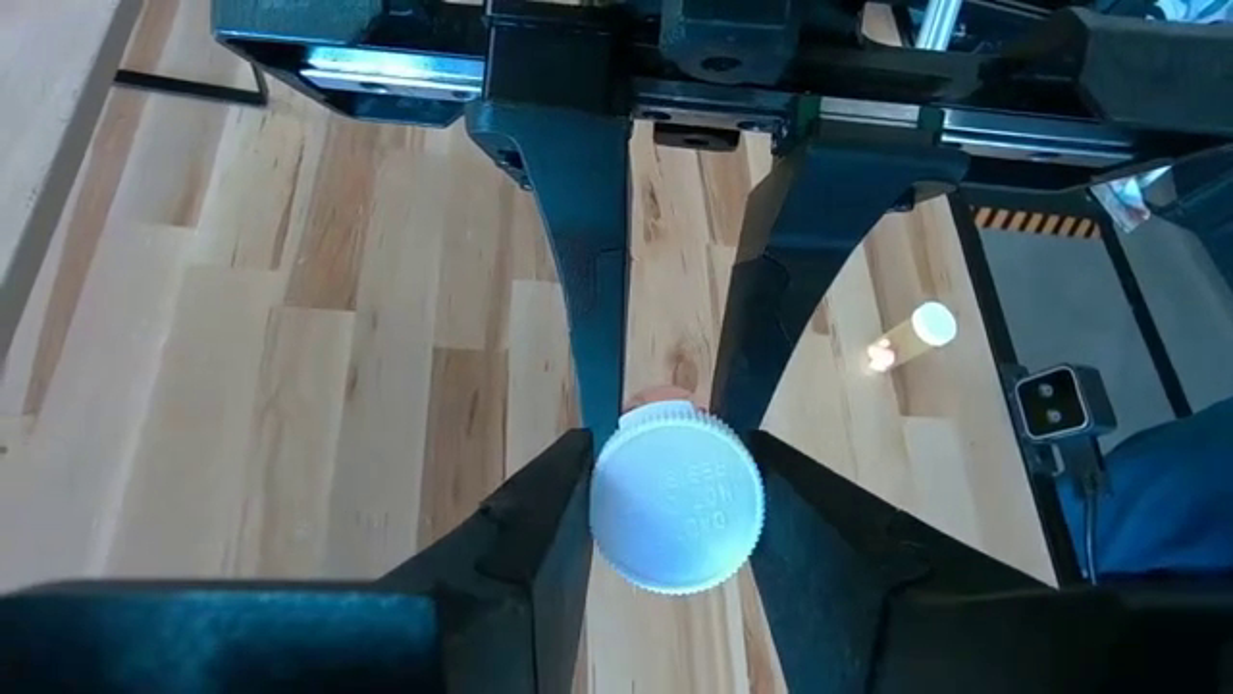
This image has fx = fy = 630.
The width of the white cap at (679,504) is 2.6 cm.
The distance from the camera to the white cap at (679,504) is 9.1 cm.
